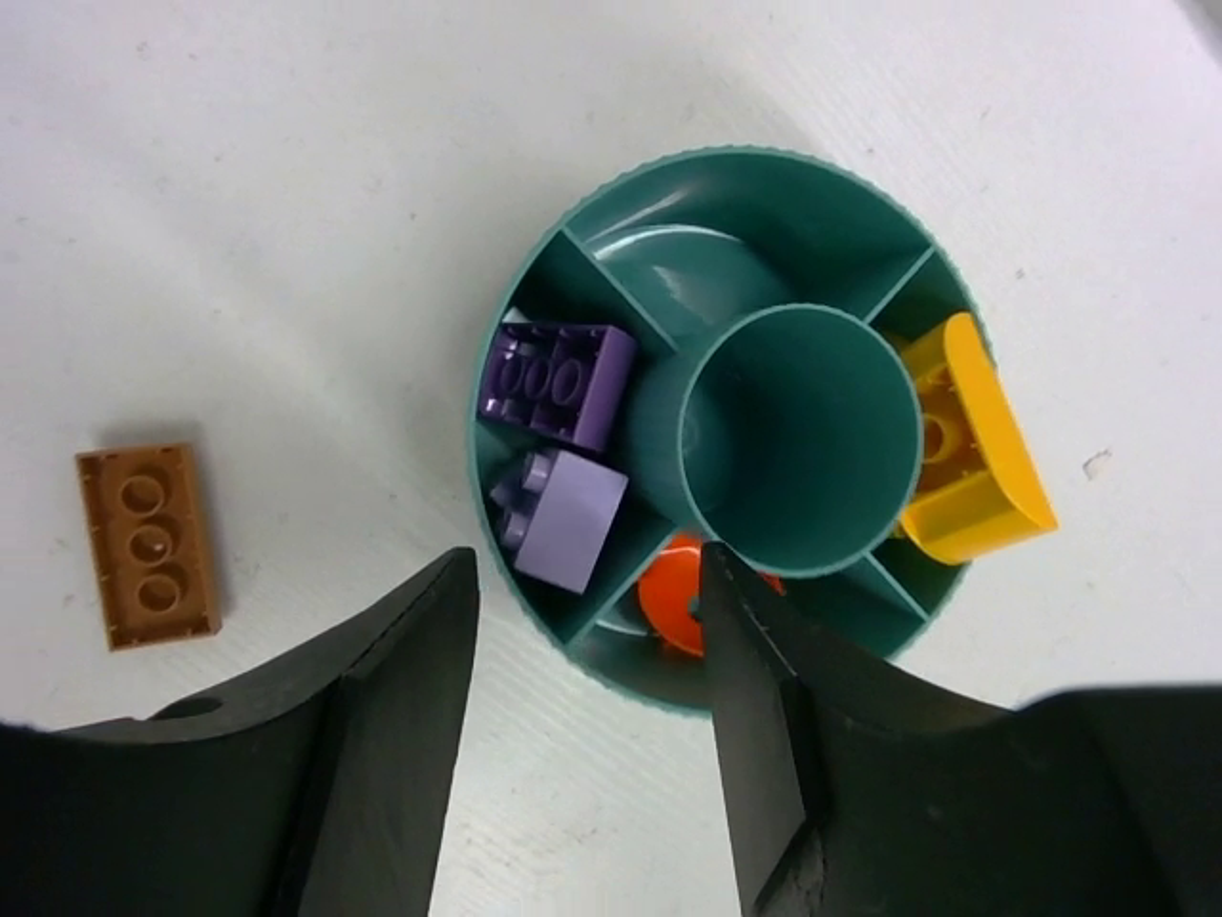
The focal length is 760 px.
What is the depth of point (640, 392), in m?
0.195
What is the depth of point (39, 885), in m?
0.041
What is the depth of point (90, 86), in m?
0.236
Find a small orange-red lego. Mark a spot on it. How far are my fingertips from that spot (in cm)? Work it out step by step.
Where the fingertips would meet: pixel (588, 562), depth: about 14.9 cm
Small orange-red lego: pixel (142, 491), depth: about 23.8 cm
Ahead = object depth - fingertip depth = 23.8 - 14.9 = 8.9 cm
Right of the fingertips: about -14.5 cm
Down from the fingertips: about -1.0 cm
Straight-line distance = sqrt(ahead^2 + right^2 + down^2) = sqrt(8.9^2 + (-14.5)^2 + (-1.0)^2) = 17.0 cm
